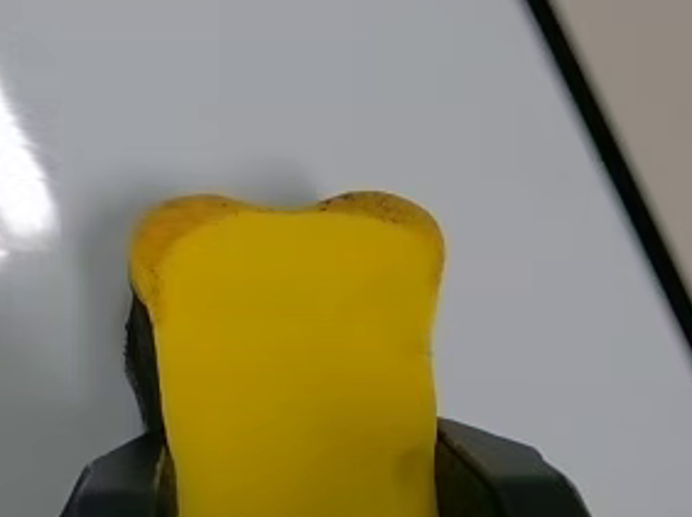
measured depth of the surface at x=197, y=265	9.6 centimetres
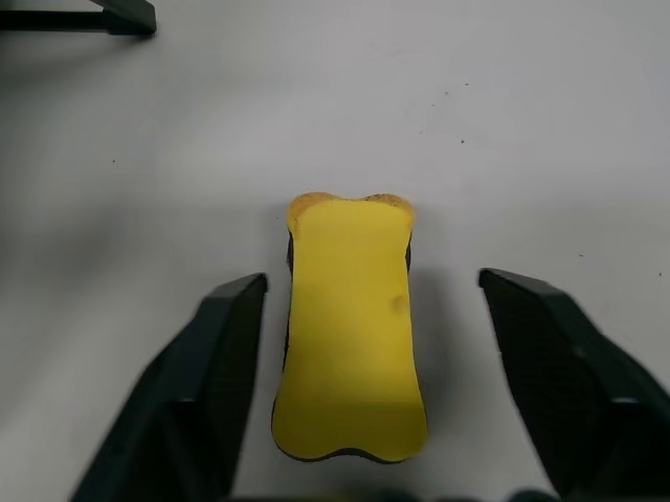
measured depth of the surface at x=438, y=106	15.5 centimetres
